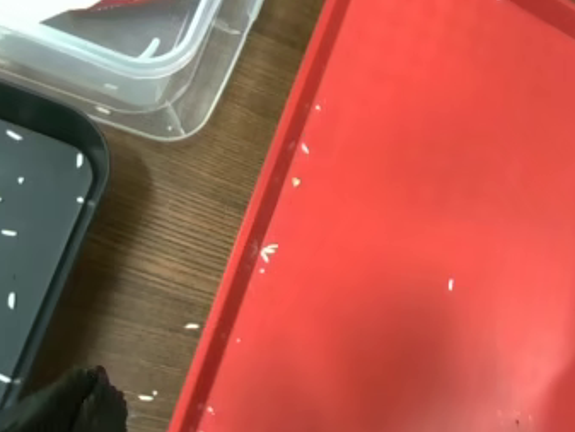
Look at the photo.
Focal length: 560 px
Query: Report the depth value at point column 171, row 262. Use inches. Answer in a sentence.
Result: Point column 171, row 262 appears at a camera distance of 11.4in.
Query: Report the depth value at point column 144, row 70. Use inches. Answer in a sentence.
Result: Point column 144, row 70 appears at a camera distance of 11.1in.
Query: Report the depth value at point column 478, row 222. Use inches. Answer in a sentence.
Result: Point column 478, row 222 appears at a camera distance of 12.8in.
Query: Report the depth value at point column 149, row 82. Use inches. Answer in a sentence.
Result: Point column 149, row 82 appears at a camera distance of 11.2in.
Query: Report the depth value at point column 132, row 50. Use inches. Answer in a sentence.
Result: Point column 132, row 50 appears at a camera distance of 11.2in.
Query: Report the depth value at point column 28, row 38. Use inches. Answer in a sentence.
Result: Point column 28, row 38 appears at a camera distance of 10.3in.
